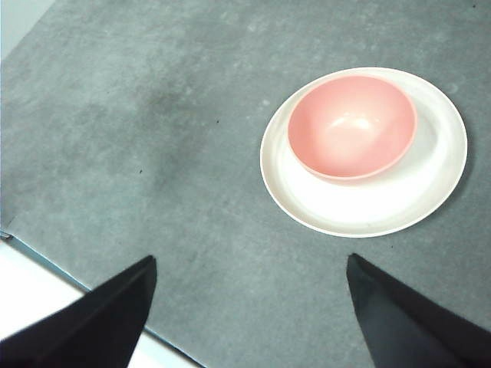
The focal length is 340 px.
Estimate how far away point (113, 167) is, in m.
0.478
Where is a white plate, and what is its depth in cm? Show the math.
Location: (380, 205)
Edges: (260, 152), (466, 152)
Size in the image = 466 - 260 = 206 px
Physical size: about 20.1 cm
Distance = focal length * physical size / size in the image = 340 * 20.1 / 206 = 33.2 cm
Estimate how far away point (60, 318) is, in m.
0.081
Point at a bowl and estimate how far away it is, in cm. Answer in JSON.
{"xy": [351, 126], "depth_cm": 39.3}
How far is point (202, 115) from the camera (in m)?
0.470
